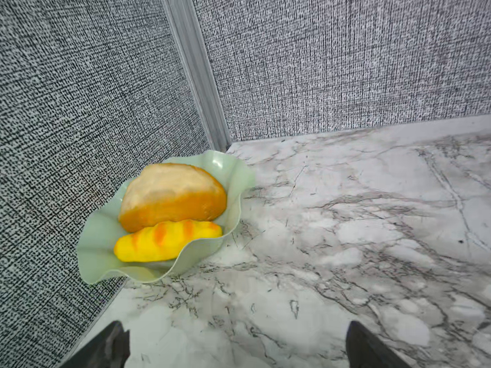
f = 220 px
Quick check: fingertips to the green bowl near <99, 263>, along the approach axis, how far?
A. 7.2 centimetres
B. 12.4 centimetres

B. 12.4 centimetres

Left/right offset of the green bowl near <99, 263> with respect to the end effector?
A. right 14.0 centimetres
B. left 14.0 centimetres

B. left 14.0 centimetres

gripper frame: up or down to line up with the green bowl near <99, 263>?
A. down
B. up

A. down

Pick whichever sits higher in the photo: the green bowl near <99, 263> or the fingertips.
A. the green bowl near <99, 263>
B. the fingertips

A. the green bowl near <99, 263>

